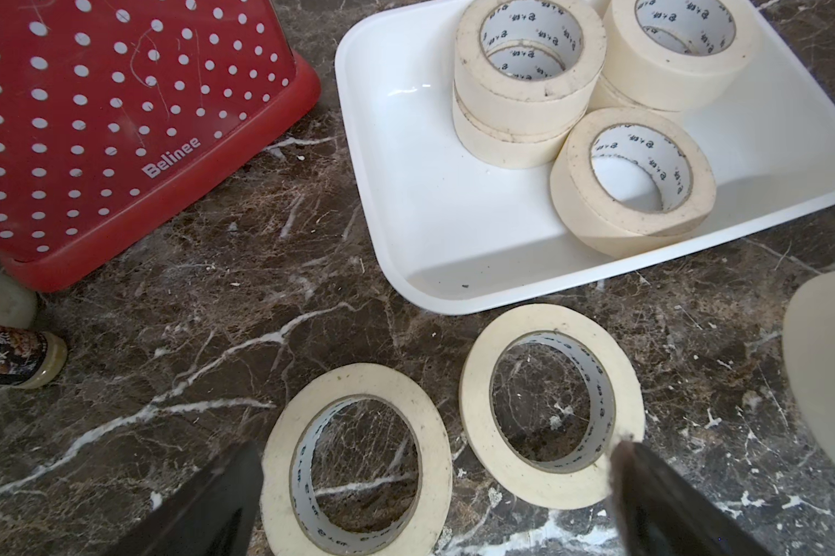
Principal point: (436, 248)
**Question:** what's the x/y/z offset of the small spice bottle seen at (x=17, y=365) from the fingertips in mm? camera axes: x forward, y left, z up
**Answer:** (152, 282, -21)

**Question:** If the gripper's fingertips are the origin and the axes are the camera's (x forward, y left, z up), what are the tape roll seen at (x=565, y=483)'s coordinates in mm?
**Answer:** (123, -77, -78)

